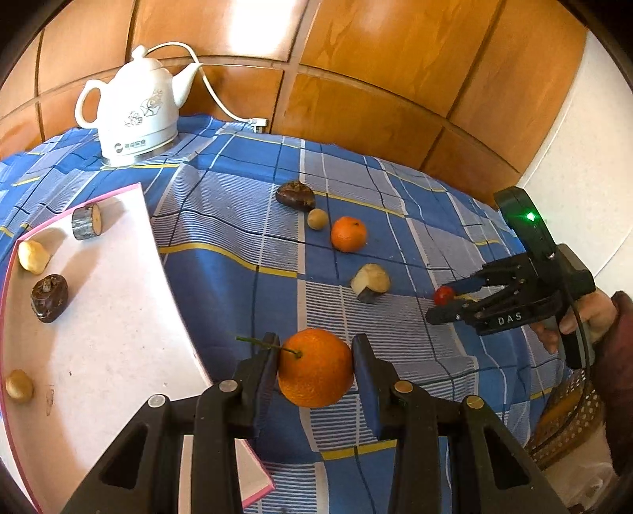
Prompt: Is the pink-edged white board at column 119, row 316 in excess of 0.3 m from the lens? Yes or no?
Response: No

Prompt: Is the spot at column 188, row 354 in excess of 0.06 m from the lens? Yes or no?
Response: Yes

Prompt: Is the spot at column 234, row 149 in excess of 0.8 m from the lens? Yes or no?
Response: No

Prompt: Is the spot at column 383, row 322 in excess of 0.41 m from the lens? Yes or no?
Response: No

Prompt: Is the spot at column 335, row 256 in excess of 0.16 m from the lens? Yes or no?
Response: Yes

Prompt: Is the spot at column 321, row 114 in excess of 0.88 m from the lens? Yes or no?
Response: No

